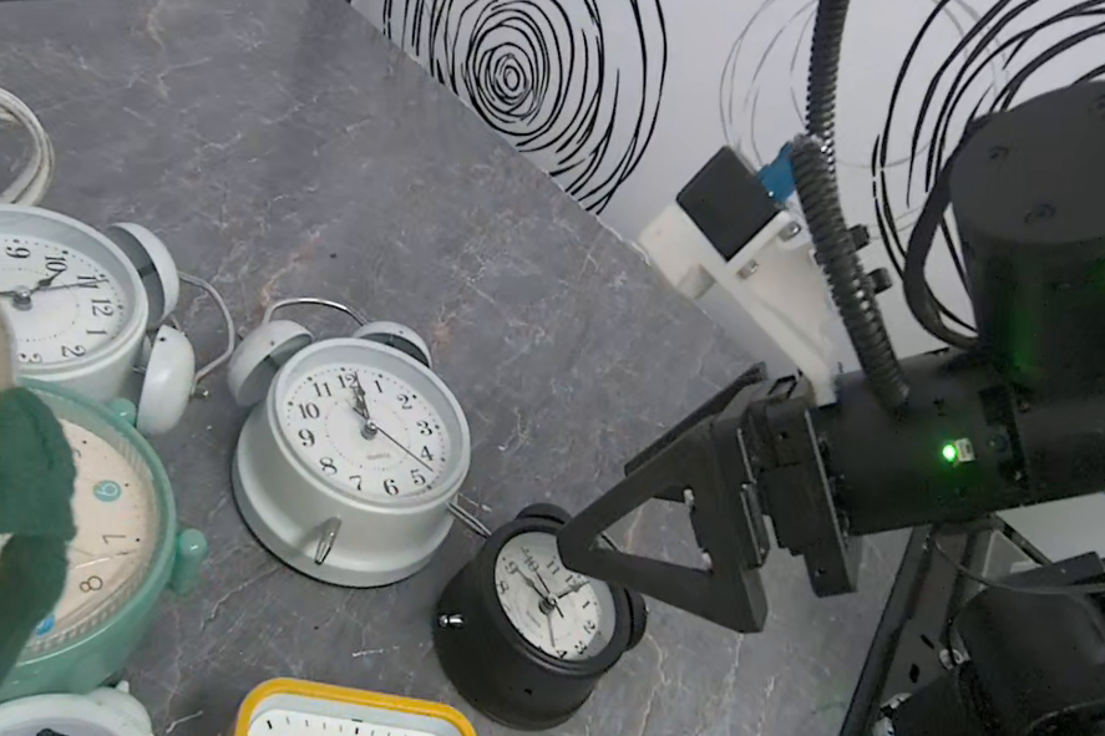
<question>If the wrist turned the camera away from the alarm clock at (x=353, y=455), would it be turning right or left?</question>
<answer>Right.</answer>
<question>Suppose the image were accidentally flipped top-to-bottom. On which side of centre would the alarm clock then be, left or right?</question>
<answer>Left.</answer>
